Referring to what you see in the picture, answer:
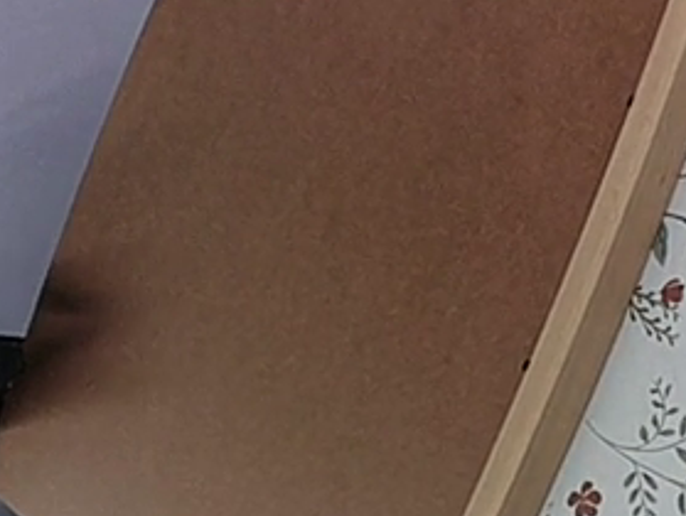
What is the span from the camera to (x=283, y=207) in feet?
1.382

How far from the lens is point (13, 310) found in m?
0.799

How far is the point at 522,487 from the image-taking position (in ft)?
1.112

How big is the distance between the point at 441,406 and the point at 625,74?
167mm

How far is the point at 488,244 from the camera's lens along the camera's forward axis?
365 mm

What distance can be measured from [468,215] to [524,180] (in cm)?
3.0

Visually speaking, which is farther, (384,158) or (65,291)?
(65,291)

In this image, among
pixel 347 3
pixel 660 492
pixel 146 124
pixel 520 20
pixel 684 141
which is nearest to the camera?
pixel 660 492

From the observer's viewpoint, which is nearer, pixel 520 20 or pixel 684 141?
pixel 684 141

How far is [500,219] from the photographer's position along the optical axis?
14.31 inches

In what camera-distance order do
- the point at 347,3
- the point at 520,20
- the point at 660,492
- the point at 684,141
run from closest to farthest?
the point at 660,492 < the point at 684,141 < the point at 520,20 < the point at 347,3

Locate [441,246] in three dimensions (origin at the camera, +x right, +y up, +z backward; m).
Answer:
(0.044, 0.005, -0.376)

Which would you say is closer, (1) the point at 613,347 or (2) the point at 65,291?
(1) the point at 613,347

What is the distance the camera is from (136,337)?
457 millimetres

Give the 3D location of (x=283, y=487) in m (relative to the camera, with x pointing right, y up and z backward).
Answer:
(-0.029, -0.111, -0.397)

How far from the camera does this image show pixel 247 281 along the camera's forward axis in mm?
426

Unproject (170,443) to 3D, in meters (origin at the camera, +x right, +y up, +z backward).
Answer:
(-0.093, -0.098, -0.434)

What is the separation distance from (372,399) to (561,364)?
9.2 cm

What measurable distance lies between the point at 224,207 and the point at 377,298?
0.104m

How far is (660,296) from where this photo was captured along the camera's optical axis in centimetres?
32.8

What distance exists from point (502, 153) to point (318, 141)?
9.8 cm

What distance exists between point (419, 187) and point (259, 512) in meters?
0.176

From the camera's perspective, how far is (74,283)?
488 millimetres
